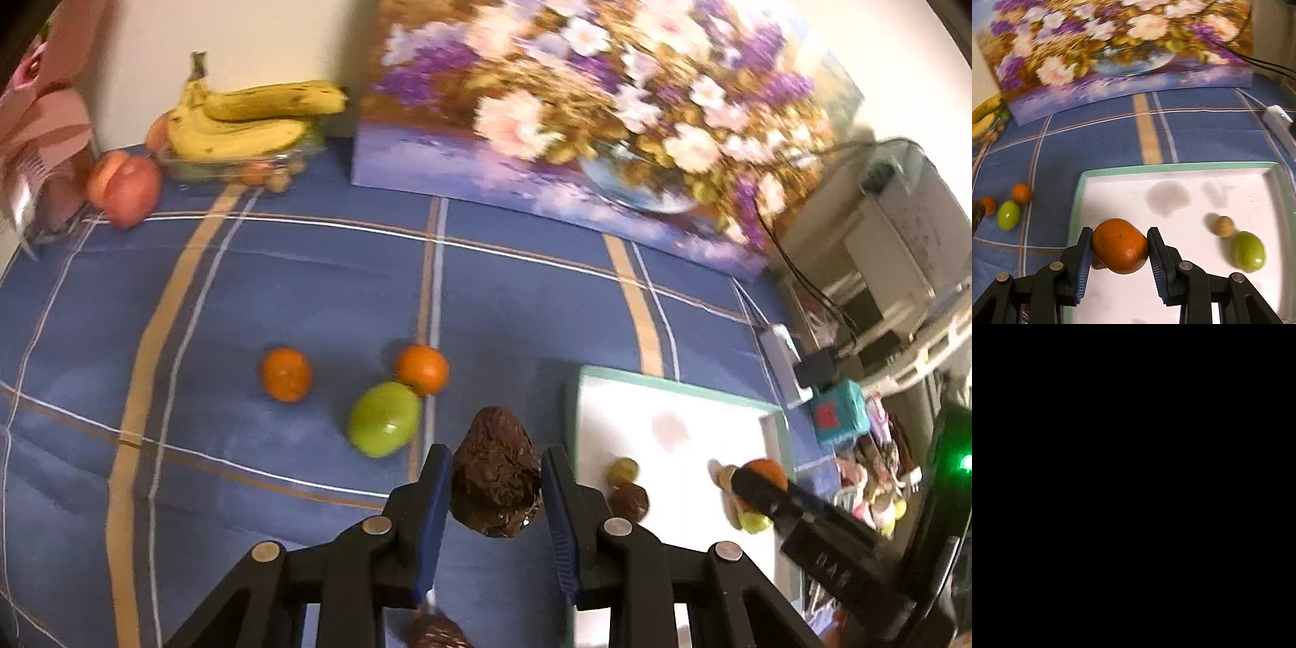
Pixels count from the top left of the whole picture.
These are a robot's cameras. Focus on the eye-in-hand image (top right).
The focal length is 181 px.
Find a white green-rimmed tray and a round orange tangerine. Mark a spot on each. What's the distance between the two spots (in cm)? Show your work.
White green-rimmed tray: pixel (1178, 165), depth ≈ 21.8 cm
Round orange tangerine: pixel (1119, 245), depth ≈ 9.8 cm
Offset in the image plane ≈ 9.5 cm
Depth offset = 21.8 − 9.8 = 12.0 cm
Total distance = √(offset in the image plane² + depth offset²) = √(9.5² + 12.0²) = 15.3 cm
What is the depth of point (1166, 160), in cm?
25.0
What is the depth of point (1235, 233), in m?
0.186
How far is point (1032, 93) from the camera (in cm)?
33.0
